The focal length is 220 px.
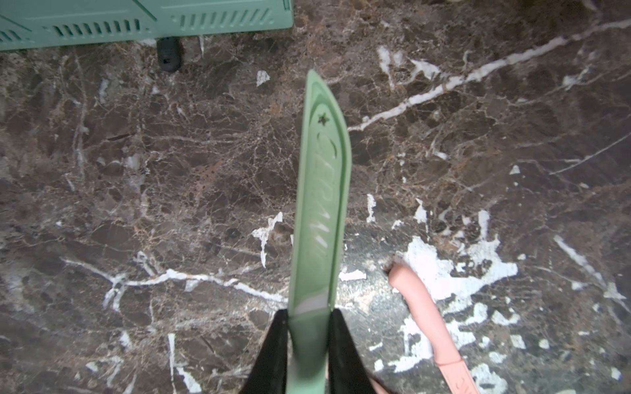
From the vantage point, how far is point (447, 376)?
175mm

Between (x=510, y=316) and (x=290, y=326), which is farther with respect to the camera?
(x=510, y=316)

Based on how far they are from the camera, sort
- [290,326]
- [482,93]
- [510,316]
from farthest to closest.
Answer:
[510,316] → [482,93] → [290,326]

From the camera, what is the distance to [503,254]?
0.166 metres

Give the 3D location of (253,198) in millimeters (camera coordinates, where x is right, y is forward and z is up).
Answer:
(-40, 165, -1)

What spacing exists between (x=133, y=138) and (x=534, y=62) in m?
0.283

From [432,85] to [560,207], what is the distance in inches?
4.99

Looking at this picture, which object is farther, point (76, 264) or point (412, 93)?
point (76, 264)

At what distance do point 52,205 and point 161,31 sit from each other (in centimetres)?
14.9

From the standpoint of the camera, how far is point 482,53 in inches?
5.83

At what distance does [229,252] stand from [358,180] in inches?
4.34

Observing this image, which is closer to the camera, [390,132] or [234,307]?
[390,132]

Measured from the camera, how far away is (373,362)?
180 mm

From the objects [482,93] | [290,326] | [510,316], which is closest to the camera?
[290,326]

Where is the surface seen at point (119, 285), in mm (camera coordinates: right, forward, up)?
(-151, 176, -67)

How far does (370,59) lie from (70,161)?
9.03 inches

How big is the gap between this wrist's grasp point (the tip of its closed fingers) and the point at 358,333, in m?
0.105

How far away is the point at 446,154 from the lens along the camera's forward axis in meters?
0.158

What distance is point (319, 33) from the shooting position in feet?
0.489

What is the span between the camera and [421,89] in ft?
0.499

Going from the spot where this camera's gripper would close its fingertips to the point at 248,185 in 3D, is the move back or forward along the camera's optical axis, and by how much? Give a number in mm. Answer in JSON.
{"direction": "forward", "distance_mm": 68}

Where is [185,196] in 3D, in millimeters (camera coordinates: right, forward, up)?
(-92, 165, 0)

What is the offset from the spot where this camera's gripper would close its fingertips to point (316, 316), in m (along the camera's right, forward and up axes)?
(0.003, -0.013, 0.008)

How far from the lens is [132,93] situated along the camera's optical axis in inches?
6.16

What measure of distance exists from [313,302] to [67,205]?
8.16 inches

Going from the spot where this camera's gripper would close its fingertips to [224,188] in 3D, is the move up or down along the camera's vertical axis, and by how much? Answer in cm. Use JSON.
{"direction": "up", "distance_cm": 5.6}

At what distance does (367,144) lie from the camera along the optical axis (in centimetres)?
15.8
